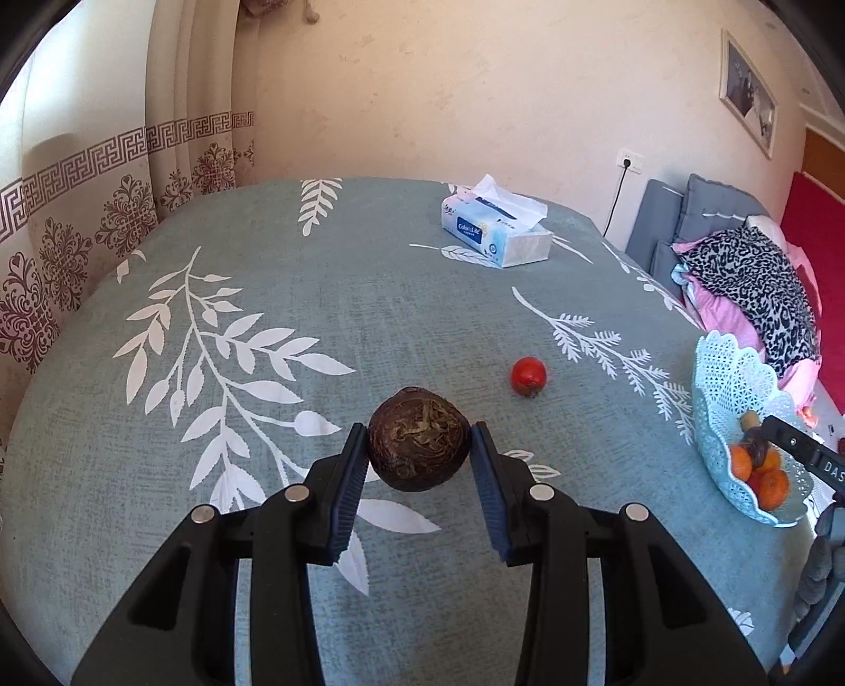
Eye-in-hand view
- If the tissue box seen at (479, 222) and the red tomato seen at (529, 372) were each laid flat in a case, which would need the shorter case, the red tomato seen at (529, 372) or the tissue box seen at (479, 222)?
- the red tomato
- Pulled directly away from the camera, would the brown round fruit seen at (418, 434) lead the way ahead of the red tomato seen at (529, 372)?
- no
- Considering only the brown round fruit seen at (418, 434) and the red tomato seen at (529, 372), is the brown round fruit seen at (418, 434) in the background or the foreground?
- the foreground
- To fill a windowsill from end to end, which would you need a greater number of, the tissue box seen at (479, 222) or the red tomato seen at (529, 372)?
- the red tomato
